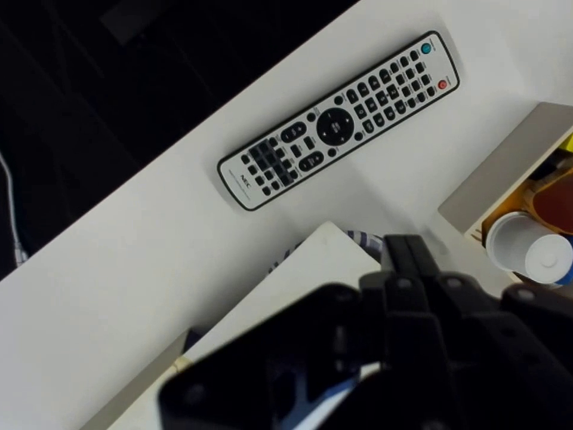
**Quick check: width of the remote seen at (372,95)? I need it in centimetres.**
It measures about 4.7 cm.

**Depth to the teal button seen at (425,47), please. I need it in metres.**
It's about 0.337 m away.

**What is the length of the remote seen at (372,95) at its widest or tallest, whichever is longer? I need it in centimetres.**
20.7 cm.

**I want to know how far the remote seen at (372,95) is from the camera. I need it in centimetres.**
It's roughly 34.6 cm from the lens.

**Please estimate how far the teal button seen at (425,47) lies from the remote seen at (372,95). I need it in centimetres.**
Somewhere around 5.4 cm.

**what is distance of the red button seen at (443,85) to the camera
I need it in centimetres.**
34.8 cm, roughly.

